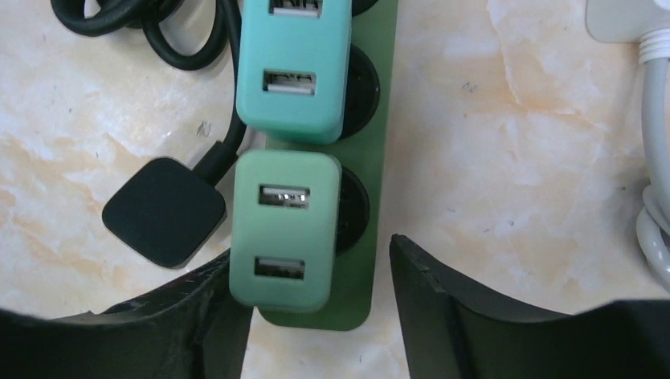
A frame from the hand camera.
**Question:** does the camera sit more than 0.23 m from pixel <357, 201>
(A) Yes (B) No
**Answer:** B

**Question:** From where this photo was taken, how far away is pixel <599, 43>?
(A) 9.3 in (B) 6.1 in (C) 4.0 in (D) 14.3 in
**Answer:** B

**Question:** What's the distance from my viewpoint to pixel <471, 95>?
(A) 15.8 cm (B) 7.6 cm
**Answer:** A

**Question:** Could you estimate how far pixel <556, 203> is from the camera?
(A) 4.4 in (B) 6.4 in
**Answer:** B

